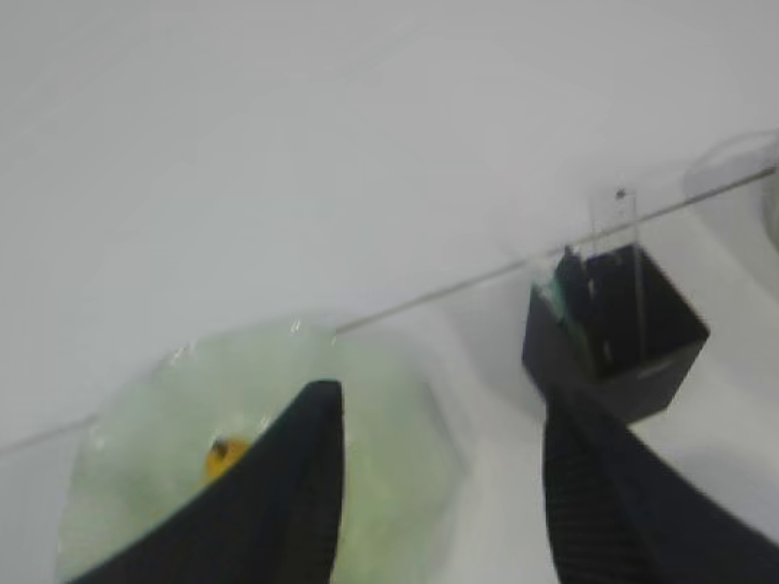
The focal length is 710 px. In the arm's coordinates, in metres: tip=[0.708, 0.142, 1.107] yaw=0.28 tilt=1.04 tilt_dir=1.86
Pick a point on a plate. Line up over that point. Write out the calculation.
Plate: pixel (139, 413)
Spot straight below the gripper: below the picture
Offset right in the picture ≈ -0.184 m
Offset up in the picture ≈ 0.141 m
Picture right, in the arm's axes = (cos(yaw), sin(yaw)) = (cos(0.28), sin(0.28)) = (0.961, 0.276)
Picture up, in the arm's axes = (-sin(yaw), cos(yaw)) = (-0.276, 0.961)
Move = offset right · picture right + offset up · picture up = -0.184 · (0.961, 0.276) + 0.141 · (-0.276, 0.961) = (-0.216, 0.085) m
Goal = tip + move = (0.708, 0.142) + (-0.216, 0.085) = (0.492, 0.227) m
Length of the move = √((-0.216)² + 0.085²) = 0.232 m
Lined up before the move (within 0.02 m)? 0.232 ≥ 0.02, so no
